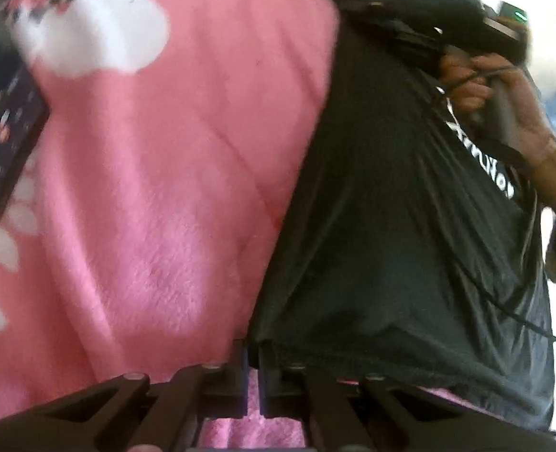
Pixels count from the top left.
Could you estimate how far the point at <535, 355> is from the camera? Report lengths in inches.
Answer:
Around 14.6 in.
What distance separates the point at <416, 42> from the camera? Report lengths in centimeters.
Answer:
Somewhere near 32.6 cm.
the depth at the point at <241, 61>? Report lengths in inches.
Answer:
I'd say 9.5 in.
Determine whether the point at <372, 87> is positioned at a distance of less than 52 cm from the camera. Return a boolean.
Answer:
True
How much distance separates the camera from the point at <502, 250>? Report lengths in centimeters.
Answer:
36.6 cm.
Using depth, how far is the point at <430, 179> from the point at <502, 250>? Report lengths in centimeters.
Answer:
Somewhere around 15.4 cm.
